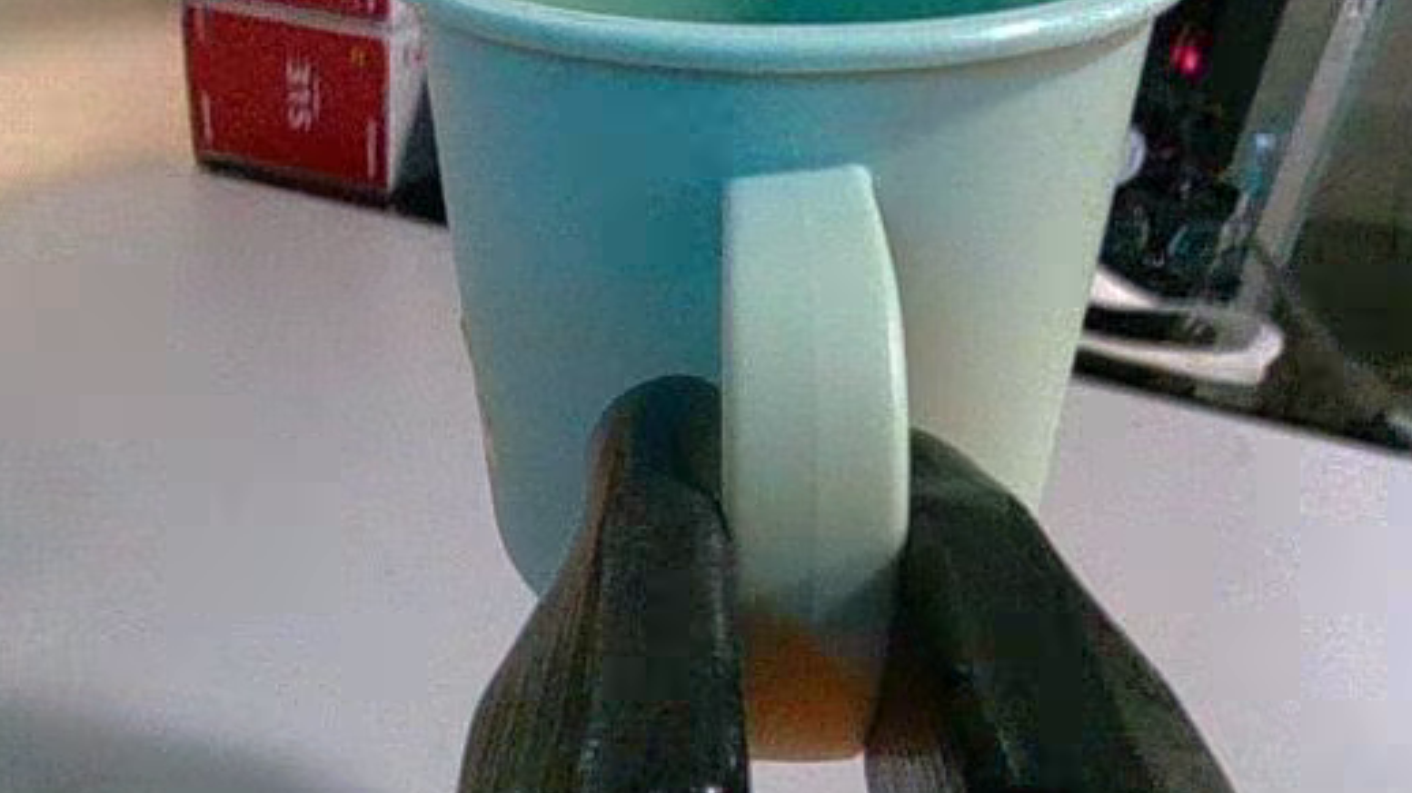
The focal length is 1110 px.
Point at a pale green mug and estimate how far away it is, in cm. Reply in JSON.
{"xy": [740, 94], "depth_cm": 9.4}
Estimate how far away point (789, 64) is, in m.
0.09
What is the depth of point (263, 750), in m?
0.29
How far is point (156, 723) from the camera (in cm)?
29.4
